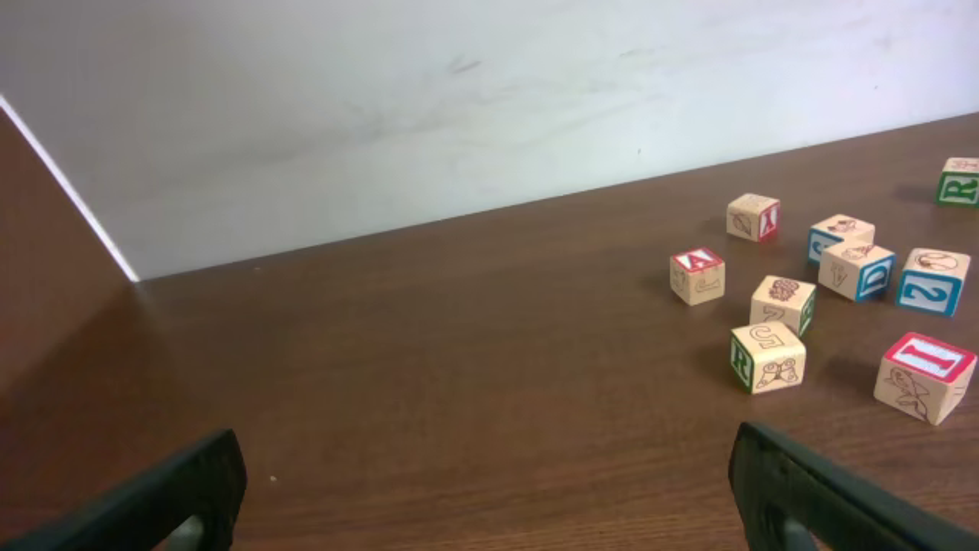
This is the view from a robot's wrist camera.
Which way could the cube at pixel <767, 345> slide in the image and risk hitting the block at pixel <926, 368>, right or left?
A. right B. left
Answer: A.
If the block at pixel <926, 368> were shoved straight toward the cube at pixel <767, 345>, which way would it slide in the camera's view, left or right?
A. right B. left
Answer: B.
